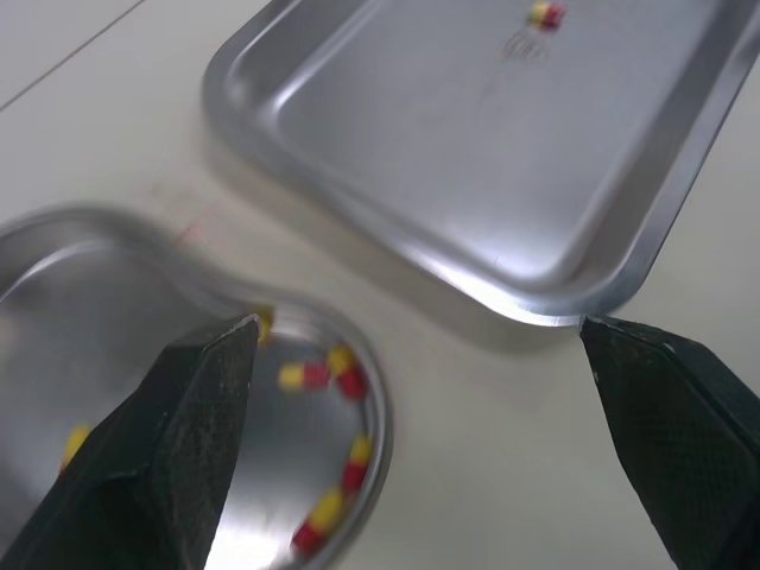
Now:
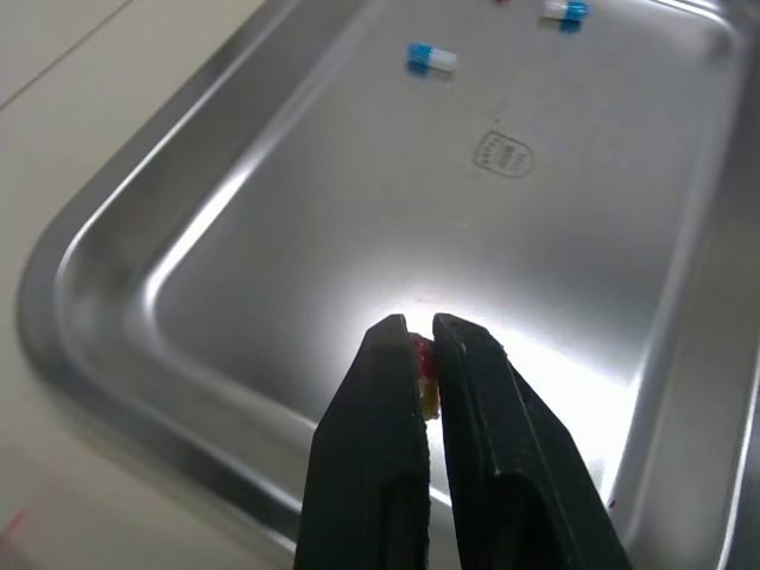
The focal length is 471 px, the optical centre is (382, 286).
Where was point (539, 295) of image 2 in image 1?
[535, 139]
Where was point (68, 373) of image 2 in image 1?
[235, 132]
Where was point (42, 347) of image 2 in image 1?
[219, 116]
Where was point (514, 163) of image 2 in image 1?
[532, 56]
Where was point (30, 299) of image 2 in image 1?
[210, 90]
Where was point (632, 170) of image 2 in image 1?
[617, 69]
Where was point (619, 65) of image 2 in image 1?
out of view
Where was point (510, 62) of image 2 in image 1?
out of view
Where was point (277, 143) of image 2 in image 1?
[362, 26]
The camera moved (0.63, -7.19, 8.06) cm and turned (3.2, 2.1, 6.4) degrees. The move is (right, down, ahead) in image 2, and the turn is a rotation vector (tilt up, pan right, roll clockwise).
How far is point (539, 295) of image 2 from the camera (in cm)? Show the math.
Match in image 1: (535, 139)
Lens distortion: small
Without the rotation = (535, 139) rotated by (-3.2, -2.1, -6.4) degrees = (498, 154)
Disparity in y = 154 - 295 = -141 px
Pixels from centre = 154 - 286 = -132 px
Depth = (focal length * move down - pixels from centre * move ahead) / disparity = (471 * (-7.19) - (-132) * 8.06) / (-141) = (-3386.49 - (-1063.92)) / (-141) = -2322.57 / (-141) = 16.5 cm
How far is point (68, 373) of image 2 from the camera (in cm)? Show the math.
Match in image 1: (235, 132)
Lens distortion: small
Without the rotation = (235, 132) rotated by (-3.2, -2.1, -6.4) degrees = (203, 177)
Disparity in y = 177 - 373 = -196 px
Pixels from centre = 177 - 286 = -109 px
Depth = (focal length * move down - pixels from centre * move ahead) / disparity = (471 * (-7.19) - (-109) * 8.06) / (-196) = (-3386.49 - (-878.54)) / (-196) = -2507.95 / (-196) = 12.8 cm
